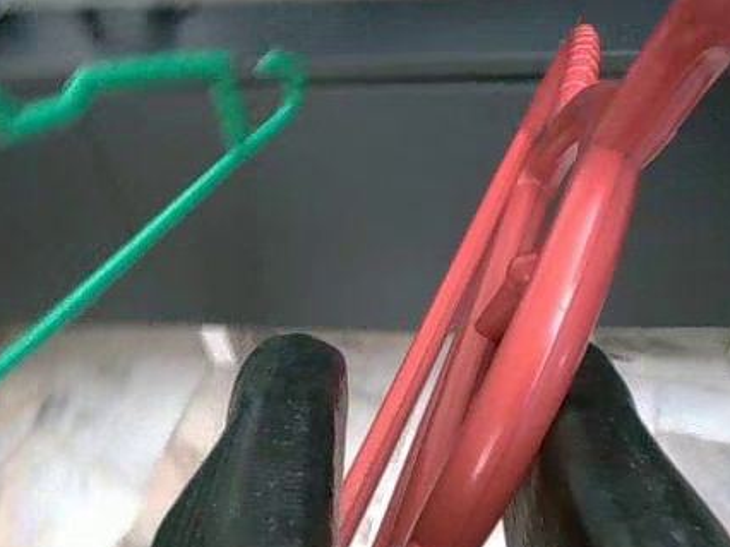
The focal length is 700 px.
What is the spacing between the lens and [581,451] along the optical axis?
0.063 metres

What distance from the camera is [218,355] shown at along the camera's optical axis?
1.019m

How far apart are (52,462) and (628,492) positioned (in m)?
1.033

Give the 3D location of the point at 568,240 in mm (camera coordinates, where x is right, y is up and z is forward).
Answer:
(20, 3, 69)

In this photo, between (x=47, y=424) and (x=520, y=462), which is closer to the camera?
(x=520, y=462)

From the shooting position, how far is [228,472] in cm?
6.3

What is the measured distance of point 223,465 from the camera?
0.214 feet

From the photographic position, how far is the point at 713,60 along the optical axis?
7.2cm

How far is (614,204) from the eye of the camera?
6.9 centimetres

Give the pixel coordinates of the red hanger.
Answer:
(556, 276)

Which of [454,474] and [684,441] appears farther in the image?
[684,441]

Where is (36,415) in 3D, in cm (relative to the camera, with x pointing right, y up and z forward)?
(-47.5, -20.7, 100.3)

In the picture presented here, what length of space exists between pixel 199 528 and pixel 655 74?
6.0cm

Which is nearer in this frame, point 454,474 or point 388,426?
point 454,474

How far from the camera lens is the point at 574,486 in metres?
0.061

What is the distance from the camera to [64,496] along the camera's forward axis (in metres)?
0.922

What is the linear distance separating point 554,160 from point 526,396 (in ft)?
0.191

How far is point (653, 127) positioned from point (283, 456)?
0.047 m
